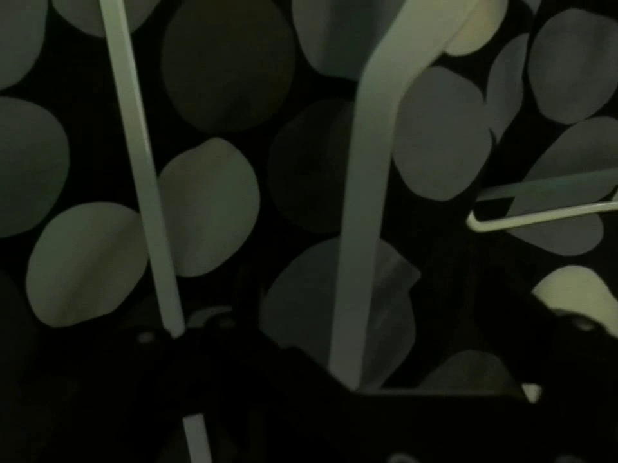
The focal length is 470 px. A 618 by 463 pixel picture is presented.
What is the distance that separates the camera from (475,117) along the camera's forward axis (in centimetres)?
21.3

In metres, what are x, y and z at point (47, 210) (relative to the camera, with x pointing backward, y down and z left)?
(-0.177, -0.008, 0.101)

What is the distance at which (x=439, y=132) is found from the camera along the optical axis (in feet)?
0.682

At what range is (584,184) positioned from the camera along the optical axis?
0.889 feet

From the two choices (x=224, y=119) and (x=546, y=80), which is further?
(x=546, y=80)

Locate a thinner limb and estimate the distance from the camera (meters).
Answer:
(140,148), 0.180 meters

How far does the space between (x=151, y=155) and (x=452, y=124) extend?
0.128 metres

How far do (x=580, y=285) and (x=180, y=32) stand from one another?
234 mm

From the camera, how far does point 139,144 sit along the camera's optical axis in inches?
7.09

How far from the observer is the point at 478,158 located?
214 millimetres

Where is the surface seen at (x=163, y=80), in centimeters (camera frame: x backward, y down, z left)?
(-18.1, -5.9, 5.7)

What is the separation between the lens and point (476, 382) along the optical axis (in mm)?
234

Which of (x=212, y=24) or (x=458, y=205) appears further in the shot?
(x=458, y=205)

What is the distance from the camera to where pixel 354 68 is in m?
0.196

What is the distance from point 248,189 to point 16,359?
0.380 feet

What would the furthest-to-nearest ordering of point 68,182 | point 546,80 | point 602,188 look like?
point 602,188 > point 546,80 > point 68,182

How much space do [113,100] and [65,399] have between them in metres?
0.127

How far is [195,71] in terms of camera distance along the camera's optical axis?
183 millimetres
